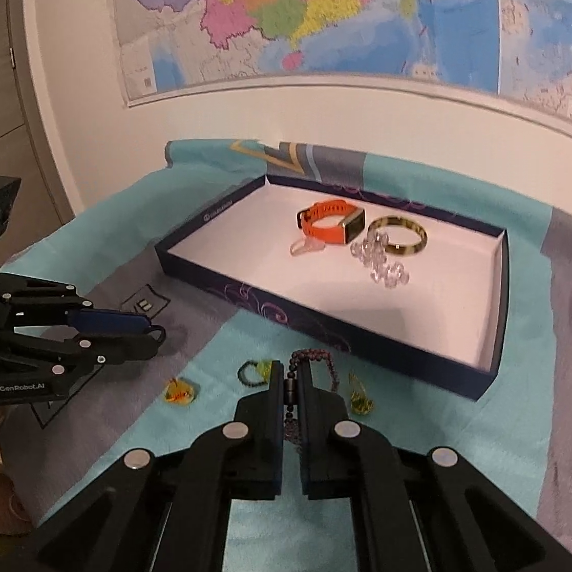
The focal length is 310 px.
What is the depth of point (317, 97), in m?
0.381
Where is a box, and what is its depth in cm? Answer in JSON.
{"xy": [437, 330], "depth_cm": 21.6}
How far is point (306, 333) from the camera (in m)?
0.225
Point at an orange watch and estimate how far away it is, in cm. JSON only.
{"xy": [349, 228], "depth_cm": 29.3}
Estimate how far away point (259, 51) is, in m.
0.374
